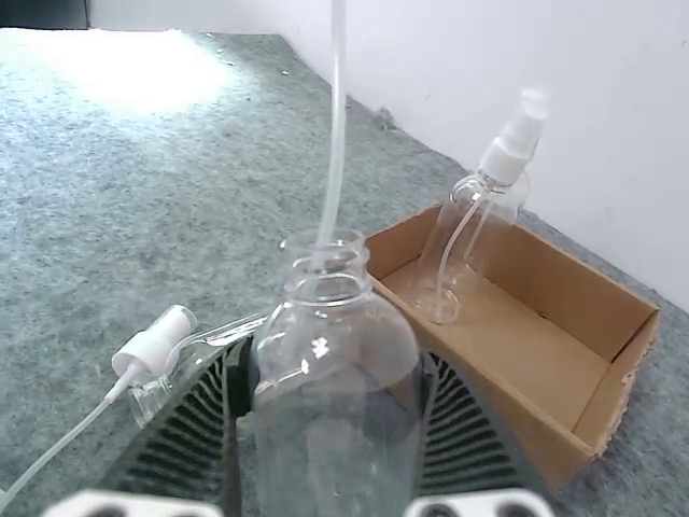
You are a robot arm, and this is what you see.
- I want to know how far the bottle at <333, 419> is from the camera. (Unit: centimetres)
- 12 cm
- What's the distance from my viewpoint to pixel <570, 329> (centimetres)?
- 37 cm
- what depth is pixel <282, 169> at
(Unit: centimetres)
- 46 cm
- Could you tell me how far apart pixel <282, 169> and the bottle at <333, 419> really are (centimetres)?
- 37 cm
